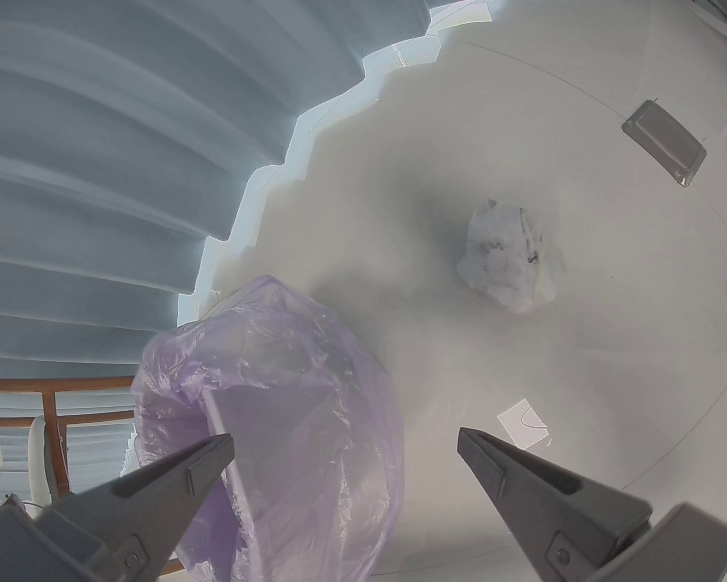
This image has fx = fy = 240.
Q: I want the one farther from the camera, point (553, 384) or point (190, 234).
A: point (190, 234)
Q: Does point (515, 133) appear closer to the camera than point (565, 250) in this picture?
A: no
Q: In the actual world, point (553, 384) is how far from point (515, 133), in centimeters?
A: ~32.7 cm
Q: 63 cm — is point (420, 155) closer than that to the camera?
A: yes
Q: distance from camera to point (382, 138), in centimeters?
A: ~39.5 cm
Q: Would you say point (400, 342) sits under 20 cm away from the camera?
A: no
